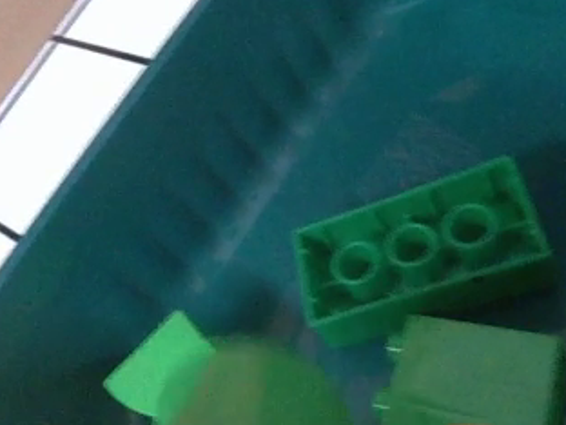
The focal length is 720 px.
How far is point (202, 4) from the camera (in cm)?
22.3
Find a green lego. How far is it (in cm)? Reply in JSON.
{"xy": [456, 242], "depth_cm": 18.7}
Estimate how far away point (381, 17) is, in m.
0.262
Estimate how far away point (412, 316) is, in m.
0.190
